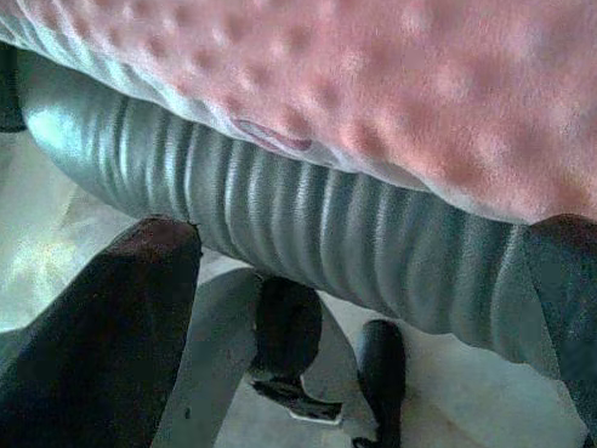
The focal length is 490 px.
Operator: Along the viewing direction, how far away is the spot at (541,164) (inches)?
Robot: 5
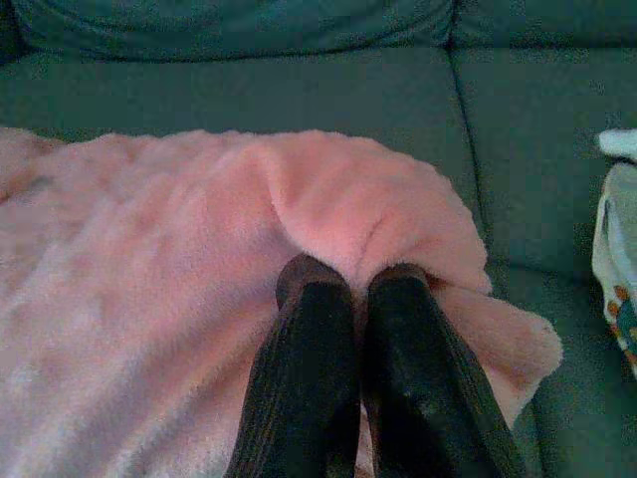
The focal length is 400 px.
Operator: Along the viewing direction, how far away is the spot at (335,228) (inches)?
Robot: 3
